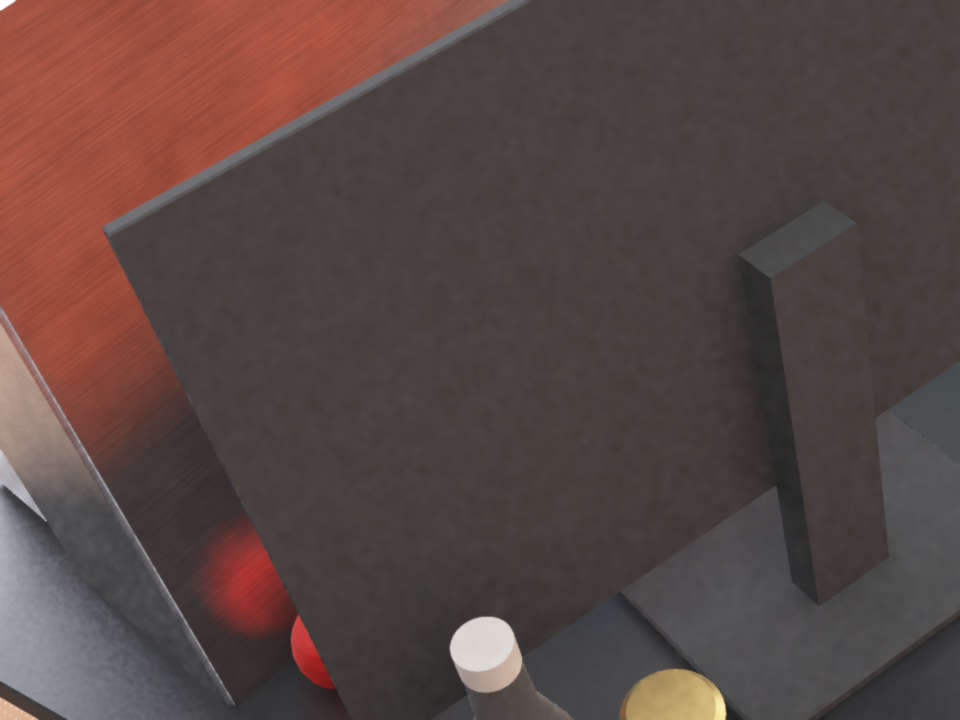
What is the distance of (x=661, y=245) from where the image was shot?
800 millimetres

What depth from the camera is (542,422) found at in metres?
0.820

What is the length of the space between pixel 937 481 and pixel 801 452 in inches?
7.09

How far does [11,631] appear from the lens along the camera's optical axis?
1.147m

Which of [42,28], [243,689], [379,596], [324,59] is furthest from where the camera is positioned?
[243,689]

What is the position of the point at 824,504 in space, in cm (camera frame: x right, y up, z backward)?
(19.5, -8.2, -94.3)

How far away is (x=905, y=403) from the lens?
3.633ft

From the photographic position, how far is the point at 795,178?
0.826 meters

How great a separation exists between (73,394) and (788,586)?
0.442 meters

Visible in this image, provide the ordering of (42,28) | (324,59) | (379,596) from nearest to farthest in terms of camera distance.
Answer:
(42,28) < (379,596) < (324,59)

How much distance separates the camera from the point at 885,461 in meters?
1.064

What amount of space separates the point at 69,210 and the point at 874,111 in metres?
0.403

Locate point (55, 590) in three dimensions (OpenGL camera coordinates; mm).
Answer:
(-297, -161, -1165)

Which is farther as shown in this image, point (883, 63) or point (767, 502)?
point (767, 502)

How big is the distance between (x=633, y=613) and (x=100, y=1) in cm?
49.6

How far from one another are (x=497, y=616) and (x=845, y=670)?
222 mm

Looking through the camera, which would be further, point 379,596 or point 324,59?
point 324,59

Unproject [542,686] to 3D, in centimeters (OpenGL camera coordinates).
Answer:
(3.8, -19.9, -101.5)

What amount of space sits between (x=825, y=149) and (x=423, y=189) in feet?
0.767

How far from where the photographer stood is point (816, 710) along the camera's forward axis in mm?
950

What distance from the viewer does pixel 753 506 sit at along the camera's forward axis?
106.3 cm

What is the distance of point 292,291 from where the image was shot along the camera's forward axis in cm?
69.4
